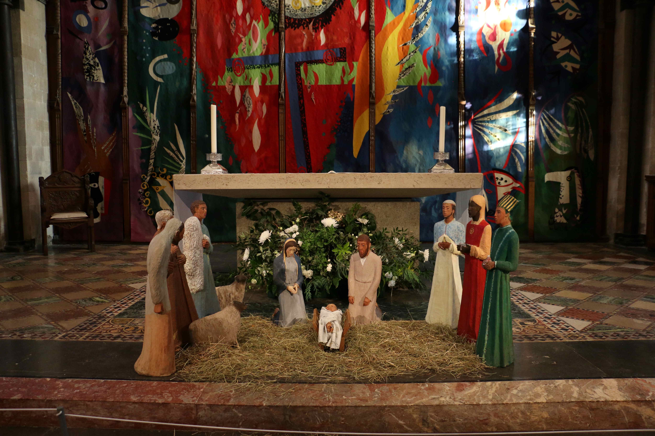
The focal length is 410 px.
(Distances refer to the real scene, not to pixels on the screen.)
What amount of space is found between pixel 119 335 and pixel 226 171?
163 cm

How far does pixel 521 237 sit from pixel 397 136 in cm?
312

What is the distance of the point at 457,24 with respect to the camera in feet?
25.2

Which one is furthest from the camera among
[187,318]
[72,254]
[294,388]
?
[72,254]

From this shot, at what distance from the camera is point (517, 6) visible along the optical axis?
25.1ft

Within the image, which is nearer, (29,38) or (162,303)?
(162,303)

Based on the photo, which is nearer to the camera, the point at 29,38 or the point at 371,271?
the point at 371,271

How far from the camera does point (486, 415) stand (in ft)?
6.76

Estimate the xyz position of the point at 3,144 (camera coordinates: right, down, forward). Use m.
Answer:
(-5.49, -1.25, 6.88)

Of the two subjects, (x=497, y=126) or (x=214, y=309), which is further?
(x=497, y=126)

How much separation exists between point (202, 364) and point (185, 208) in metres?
1.36

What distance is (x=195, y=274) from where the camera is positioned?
2.97 meters

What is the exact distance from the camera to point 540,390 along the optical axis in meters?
2.18

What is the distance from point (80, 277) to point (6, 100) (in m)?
3.93

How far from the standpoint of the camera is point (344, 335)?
8.80 ft

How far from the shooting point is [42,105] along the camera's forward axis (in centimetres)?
754

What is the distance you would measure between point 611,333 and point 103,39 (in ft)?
29.5

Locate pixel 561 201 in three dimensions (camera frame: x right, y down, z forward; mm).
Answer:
(4534, -312, 7855)

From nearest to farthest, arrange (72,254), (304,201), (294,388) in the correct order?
(294,388)
(304,201)
(72,254)

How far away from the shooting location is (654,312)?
3.71 m

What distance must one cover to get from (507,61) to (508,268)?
6.66m

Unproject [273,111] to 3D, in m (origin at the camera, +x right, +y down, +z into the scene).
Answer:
(-1.04, -2.05, 7.81)

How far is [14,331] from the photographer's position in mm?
3227
